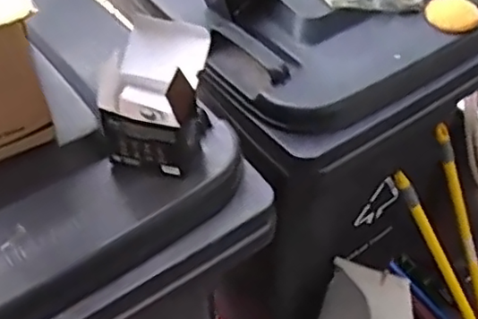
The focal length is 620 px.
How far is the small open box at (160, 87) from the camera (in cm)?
70.6
